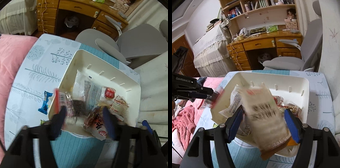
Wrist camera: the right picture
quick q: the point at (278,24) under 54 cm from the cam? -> No.
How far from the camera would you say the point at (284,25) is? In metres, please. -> The point at (284,25) sits about 1.047 m away.
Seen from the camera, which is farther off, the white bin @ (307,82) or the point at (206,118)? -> The point at (206,118) is more distant.
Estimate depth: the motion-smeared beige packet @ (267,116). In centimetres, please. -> About 10.5 cm from the camera.
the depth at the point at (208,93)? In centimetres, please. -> Close to 17.0 cm.
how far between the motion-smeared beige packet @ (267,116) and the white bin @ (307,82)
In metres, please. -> 0.200 m
